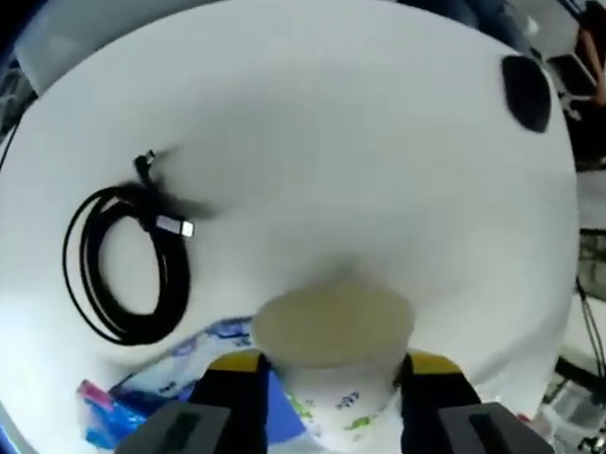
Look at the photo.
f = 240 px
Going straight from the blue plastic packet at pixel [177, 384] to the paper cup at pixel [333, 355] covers 0.137 m.
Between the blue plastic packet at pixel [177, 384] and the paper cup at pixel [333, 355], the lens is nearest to the paper cup.
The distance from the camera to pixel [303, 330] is 0.092 m.
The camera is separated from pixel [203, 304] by 0.140 m.
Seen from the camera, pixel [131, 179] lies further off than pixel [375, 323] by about 0.048 m.
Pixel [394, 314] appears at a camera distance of 0.091 m.
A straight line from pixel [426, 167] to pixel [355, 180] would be 0.053 m long.
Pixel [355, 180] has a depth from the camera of 0.144 m.
